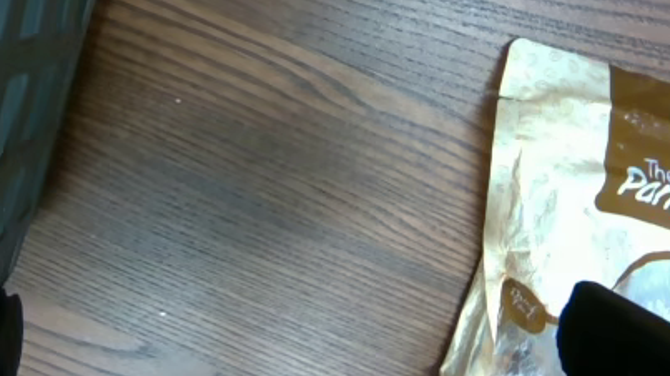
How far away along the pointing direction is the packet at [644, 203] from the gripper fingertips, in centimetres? 11.9
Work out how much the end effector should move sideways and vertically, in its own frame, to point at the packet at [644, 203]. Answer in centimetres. right: 15.9, down: 6.0
